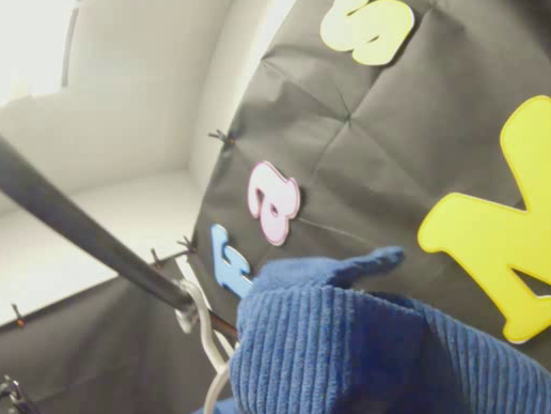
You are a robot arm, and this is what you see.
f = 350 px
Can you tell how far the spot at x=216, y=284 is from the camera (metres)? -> 1.108
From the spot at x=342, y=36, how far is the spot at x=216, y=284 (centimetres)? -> 91.6
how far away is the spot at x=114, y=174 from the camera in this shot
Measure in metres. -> 2.215
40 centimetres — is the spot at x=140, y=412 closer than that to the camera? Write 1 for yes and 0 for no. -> 0
